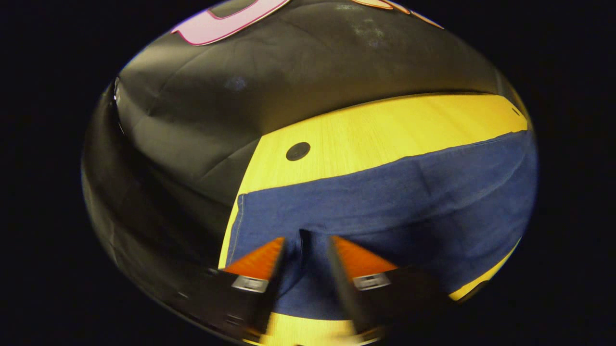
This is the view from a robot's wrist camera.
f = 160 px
Query: Using depth, how far is the spot at (179, 139) from the yellow wooden table seen at (375, 129)? Report lengths in inches. Digits only.
Result: 21.0
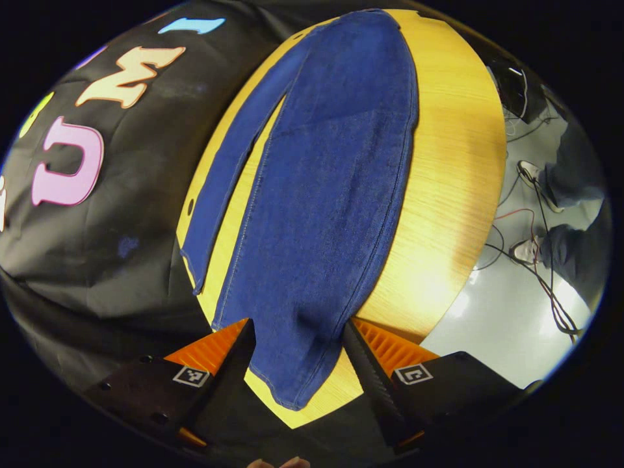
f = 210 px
Query: Using depth, how far is the spot at (372, 112) from the yellow wooden table seen at (455, 162)? Report lengths in inches. Digits only.
Result: 3.7
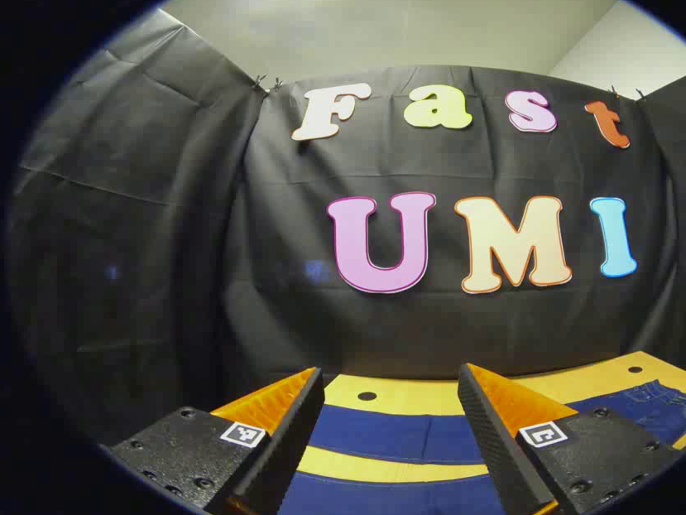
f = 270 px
Query: Using depth, how far is the yellow wooden table seen at (404, 395) from the spot at (308, 269)? Report lengths in inches. Digits only.
Result: 17.9
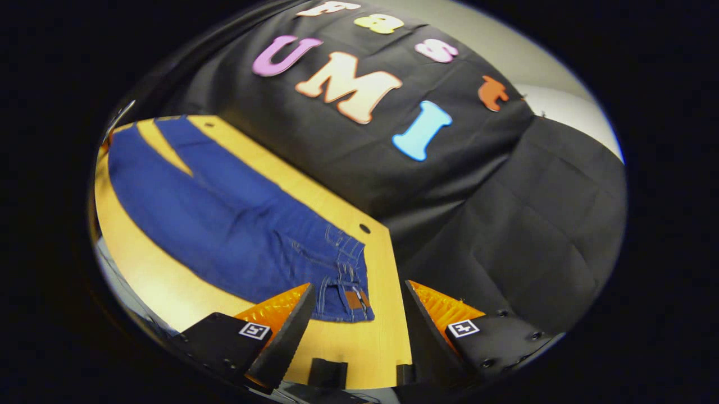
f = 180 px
Query: Using depth, how far is the spot at (332, 100) from the jeans seen at (236, 224)? Report lengths in inches. Digits only.
Result: 22.7
